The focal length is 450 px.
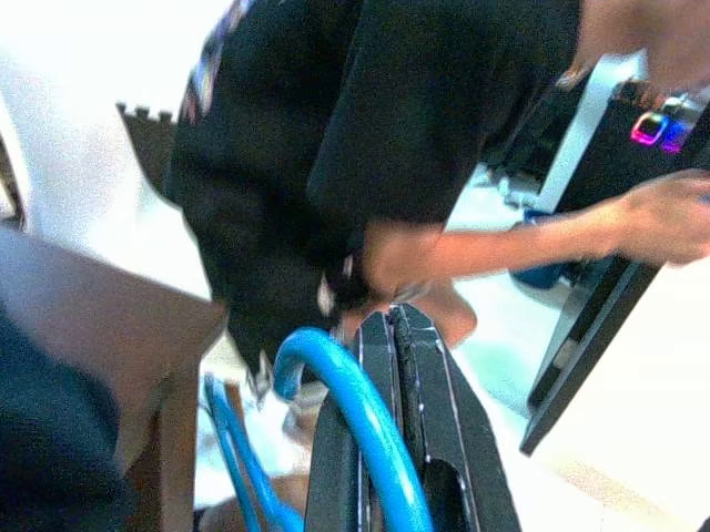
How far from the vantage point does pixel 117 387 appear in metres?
0.21

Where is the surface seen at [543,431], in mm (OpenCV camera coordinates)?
(486, 438, 1178)

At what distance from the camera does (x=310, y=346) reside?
0.08 meters

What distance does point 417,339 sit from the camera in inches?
3.32

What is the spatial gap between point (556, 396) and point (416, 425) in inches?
47.83

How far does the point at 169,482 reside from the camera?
309 millimetres

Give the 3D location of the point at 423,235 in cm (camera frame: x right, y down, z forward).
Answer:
(6.0, -2.7, 41.4)

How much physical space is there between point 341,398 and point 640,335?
3.640 feet

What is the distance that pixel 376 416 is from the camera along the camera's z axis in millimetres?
66

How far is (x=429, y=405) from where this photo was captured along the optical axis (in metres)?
0.07

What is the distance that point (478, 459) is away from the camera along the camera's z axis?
0.07 metres

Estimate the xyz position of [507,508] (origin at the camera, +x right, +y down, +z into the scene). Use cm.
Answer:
(2.1, 3.3, 6.2)

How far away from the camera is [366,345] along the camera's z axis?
0.09 m

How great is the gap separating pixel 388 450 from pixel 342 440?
0.034ft

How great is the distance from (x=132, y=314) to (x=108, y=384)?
0.182ft

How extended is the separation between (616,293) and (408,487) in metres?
1.16

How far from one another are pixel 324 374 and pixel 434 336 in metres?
0.02

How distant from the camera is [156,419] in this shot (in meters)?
0.27
